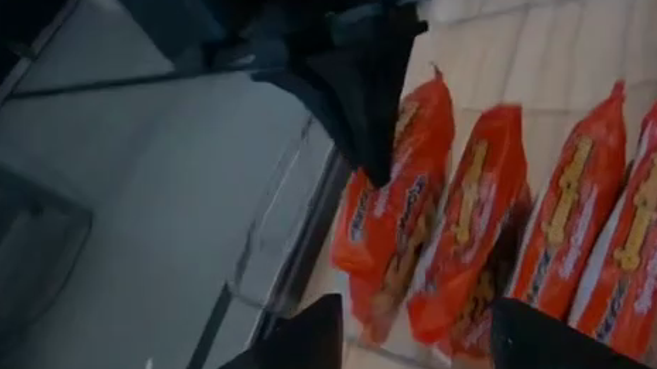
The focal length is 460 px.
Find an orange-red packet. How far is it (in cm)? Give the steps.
Pixel: (575, 204)
Edge pixels: (548, 183), (610, 210)
Size in the image = √((610 − 548)² + (210 − 183)²) = 68 px
Real size ≈ 3.1 cm
Depth = focal length × real size / size in the image = 460 × 3.1 / 68 = 21.0 cm
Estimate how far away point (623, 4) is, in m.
0.387
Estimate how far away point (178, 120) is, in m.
2.443
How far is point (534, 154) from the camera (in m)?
0.362
